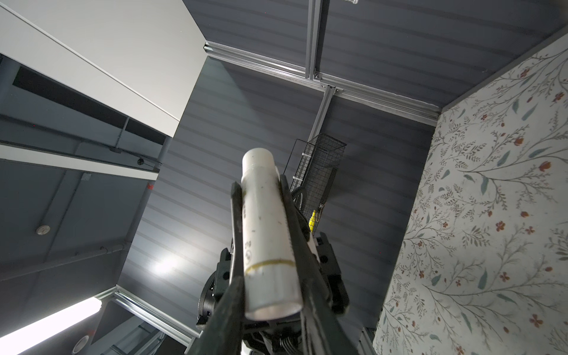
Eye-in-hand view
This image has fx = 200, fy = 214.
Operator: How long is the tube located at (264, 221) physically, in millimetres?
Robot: 88 mm
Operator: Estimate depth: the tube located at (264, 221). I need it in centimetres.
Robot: 9.5 cm
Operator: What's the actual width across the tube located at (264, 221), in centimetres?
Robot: 2.3 cm
